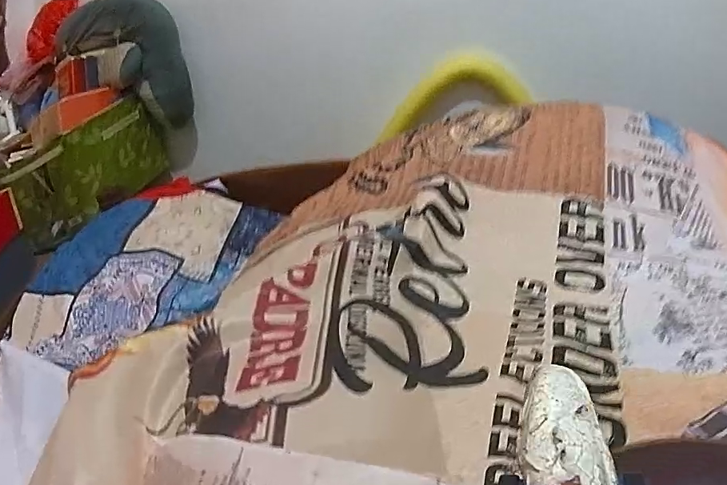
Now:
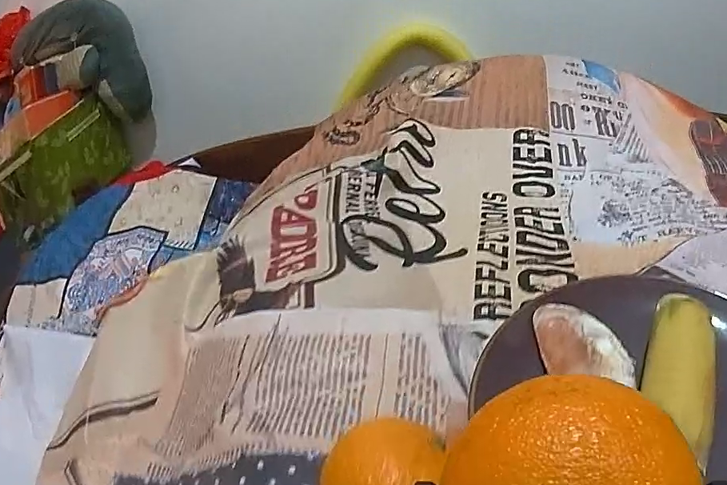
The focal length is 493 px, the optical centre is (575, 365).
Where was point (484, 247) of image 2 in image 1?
[509, 370]
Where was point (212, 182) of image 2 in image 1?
[236, 209]
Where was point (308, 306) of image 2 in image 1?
[275, 443]
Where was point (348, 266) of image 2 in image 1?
[334, 384]
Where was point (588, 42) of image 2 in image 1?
[647, 90]
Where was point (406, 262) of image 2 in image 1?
[409, 382]
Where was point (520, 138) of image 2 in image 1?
[569, 208]
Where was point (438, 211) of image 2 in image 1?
[461, 302]
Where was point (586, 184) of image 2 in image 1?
[643, 277]
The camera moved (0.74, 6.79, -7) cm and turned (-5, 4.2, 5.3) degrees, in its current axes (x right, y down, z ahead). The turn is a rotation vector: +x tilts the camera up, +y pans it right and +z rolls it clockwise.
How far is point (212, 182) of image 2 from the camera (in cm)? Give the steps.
Match in image 1: (236, 209)
Lens distortion: too large to triangulate
Estimated depth ~ 67.6 cm
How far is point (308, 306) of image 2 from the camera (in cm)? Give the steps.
Match in image 1: (275, 443)
Lens distortion: too large to triangulate
Estimated depth ~ 26.1 cm
